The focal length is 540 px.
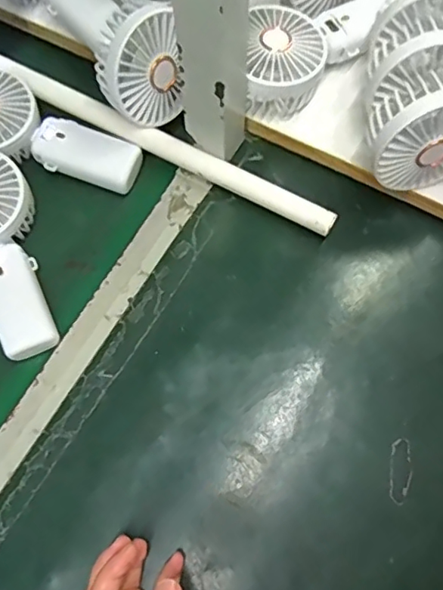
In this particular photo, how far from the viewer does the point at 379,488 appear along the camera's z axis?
39.5cm

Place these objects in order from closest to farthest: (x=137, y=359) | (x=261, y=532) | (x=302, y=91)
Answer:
(x=261, y=532)
(x=137, y=359)
(x=302, y=91)

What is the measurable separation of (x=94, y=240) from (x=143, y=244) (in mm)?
48

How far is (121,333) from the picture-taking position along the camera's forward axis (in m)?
0.444

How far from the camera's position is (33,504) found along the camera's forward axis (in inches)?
15.09

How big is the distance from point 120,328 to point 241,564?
211 mm

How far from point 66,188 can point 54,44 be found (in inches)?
6.33

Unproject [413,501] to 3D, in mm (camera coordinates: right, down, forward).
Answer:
(147, 158, 391)

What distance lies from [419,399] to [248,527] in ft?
0.561

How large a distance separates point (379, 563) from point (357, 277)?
0.232m

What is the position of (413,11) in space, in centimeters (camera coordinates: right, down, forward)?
(14.6, -21.0, 45.3)

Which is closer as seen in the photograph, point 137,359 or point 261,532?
point 261,532

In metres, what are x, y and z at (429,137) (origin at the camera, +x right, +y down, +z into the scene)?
(0.153, -0.113, 0.424)

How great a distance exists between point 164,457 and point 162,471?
11mm

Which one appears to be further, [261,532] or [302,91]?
[302,91]

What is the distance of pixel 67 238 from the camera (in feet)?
1.631

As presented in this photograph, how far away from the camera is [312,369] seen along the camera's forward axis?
17.04 inches

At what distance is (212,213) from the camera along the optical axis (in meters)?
0.491

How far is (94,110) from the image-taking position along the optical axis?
522 millimetres

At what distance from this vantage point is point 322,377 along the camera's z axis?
43.0 cm

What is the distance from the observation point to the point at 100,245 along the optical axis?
19.64 inches

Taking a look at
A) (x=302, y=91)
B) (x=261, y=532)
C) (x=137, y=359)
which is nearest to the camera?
(x=261, y=532)

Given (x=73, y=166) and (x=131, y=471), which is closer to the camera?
(x=131, y=471)
